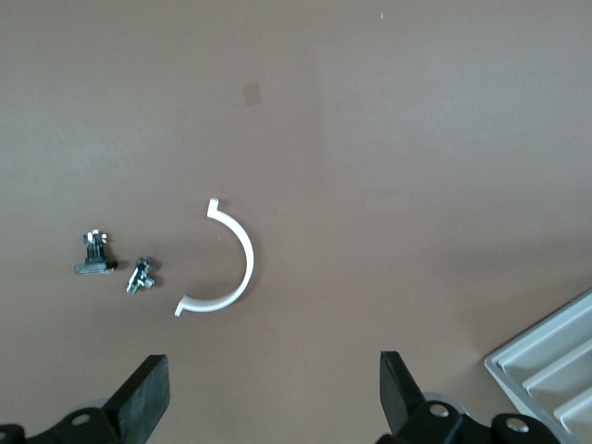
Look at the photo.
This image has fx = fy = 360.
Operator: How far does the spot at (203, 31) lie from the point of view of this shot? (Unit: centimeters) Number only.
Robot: 51.3
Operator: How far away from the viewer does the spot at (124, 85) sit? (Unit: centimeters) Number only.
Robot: 52.7
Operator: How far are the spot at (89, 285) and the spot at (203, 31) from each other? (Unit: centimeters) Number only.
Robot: 43.4
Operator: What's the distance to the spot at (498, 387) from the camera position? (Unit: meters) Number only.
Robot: 0.599
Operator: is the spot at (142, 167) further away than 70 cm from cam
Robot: No.
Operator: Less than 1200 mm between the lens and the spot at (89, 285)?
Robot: Yes.
